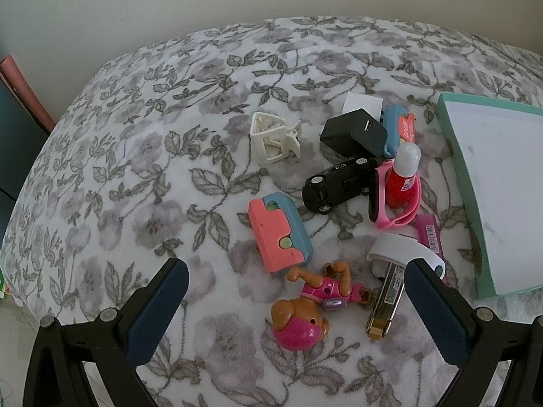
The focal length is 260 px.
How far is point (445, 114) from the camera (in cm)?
24.6
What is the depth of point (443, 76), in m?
0.311
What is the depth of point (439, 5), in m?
0.391
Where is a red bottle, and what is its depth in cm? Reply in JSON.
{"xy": [400, 180], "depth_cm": 19.1}
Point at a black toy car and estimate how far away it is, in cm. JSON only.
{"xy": [348, 180], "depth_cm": 22.3}
